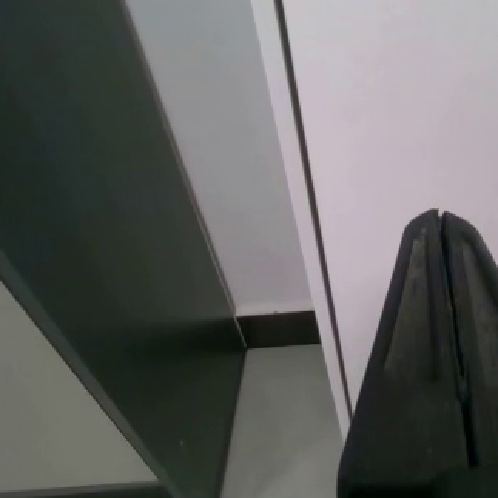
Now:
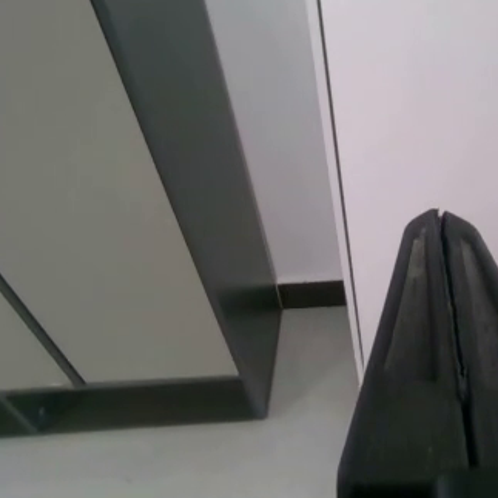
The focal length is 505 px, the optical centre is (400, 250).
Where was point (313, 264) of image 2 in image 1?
[286, 289]
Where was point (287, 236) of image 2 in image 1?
[246, 251]
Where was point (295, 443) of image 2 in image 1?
out of view
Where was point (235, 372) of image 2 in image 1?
[152, 477]
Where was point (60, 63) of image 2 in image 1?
out of view
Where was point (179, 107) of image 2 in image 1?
out of view
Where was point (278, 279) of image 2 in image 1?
[237, 311]
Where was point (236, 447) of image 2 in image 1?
out of view
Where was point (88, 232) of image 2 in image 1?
out of view
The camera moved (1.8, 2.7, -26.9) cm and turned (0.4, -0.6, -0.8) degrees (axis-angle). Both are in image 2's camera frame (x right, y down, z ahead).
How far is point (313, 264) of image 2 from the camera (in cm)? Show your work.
In image 1: (286, 289)
Lens distortion: small
With the camera's turn undone = (286, 289) rotated by (-0.4, 0.6, 0.8) degrees = (291, 291)
Disparity in y = 291 − 264 = 27 px
Pixels from centre = 291 − 250 = 41 px
Depth = (focal length × move down − pixels from centre × move ahead) ÷ disparity = (505 × 2.7 − 41 × (-26.9)) ÷ 27 = (1363.5 − (-1102.9)) ÷ 27 = 2466.4 ÷ 27 = 91.3 cm
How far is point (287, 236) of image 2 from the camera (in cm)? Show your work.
In image 1: (246, 251)
Lens distortion: small
With the camera's turn undone = (246, 251) rotated by (-0.4, 0.6, 0.8) degrees = (252, 252)
Disparity in x = 252 − 287 = -35 px
Pixels from centre = 252 − 400 = -148 px
Depth = (focal length × move right − pixels from centre × move ahead) ÷ disparity = (505 × 1.8 − (-148) × (-26.9)) ÷ (-35) = (909 − 3981.2) ÷ (-35) = -3072.2 ÷ (-35) = 87.8 cm
